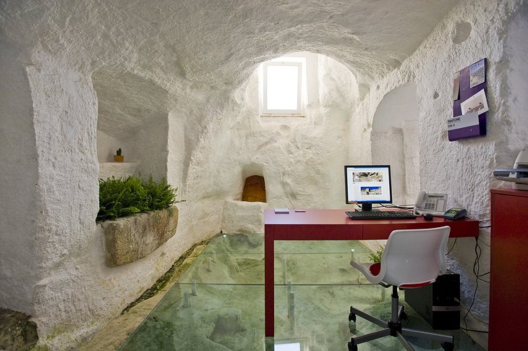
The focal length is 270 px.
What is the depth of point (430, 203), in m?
2.492
